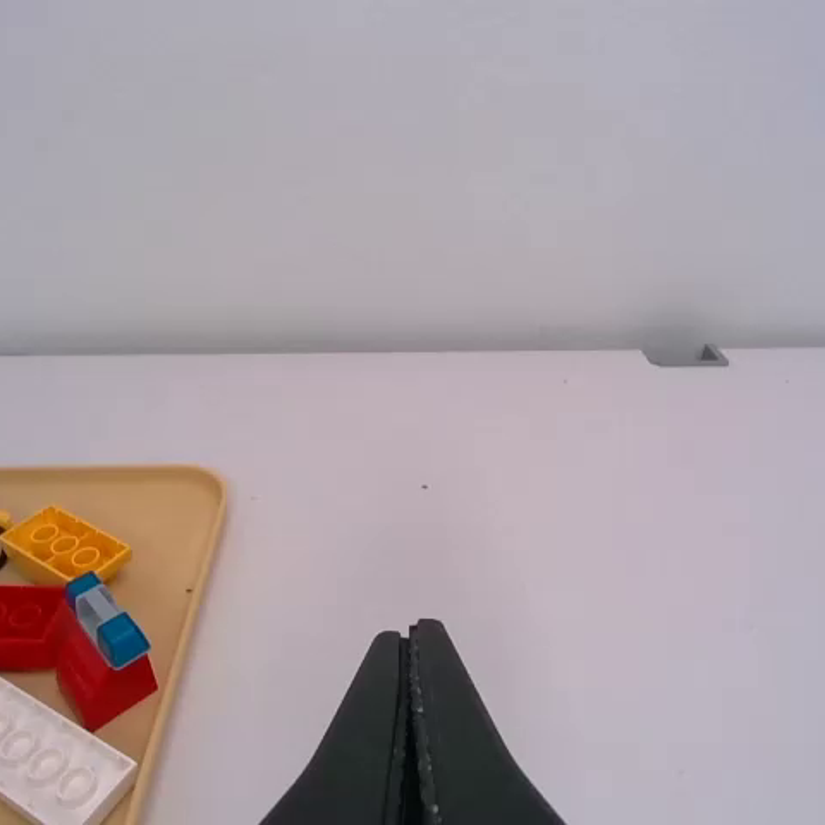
To line up with the tan tray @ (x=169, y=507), the gripper must shift left.
The left-right offset of the white brick @ (x=23, y=748) with respect to the end effector is 14.7cm to the left.
Measured from the fingertips, the yellow brick @ (x=66, y=543) is 30.0cm away.
The up/down offset of the white brick @ (x=23, y=748) from the tool axis, in the tool frame, is 15.2cm down.
Along the gripper's pointing direction, the white brick @ (x=23, y=748) lies ahead of the fingertips by 10.2cm.
To be level with the tan tray, the gripper must still advance 25.9cm.
